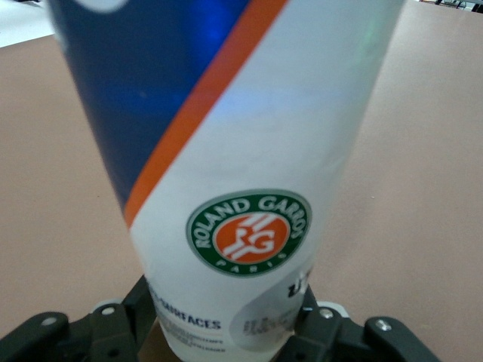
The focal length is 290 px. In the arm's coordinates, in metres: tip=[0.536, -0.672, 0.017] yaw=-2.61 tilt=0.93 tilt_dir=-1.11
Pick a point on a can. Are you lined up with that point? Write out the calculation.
Can: at (225, 105)
Where the gripper would land, going straight down: (224, 307)
Gap right in the picture ≈ -0.004 m
Gap up in the picture ≈ -0.032 m (as if seen from straight overhead; perspective puts the point's pixel above the landing spot)
Picture right, in the arm's axes = (cos(yaw), sin(yaw)) = (cos(-2.61), sin(-2.61)) = (-0.862, -0.507)
Picture up, in the arm's axes = (-sin(yaw), cos(yaw)) = (0.507, -0.862)
Move = gap right * picture right + gap up * picture up = -0.004 * (-0.862, -0.507) + (-0.032) * (0.507, -0.862) = (-0.013, 0.030) m
Goal = tip + move = (0.536, -0.672) + (-0.013, 0.030) = (0.523, -0.642) m
Distance to move = sqrt((-0.013)^2 + 0.030^2) = 0.033 m
Lined up (within 0.02 m)? 0.033 >= 0.02, so no
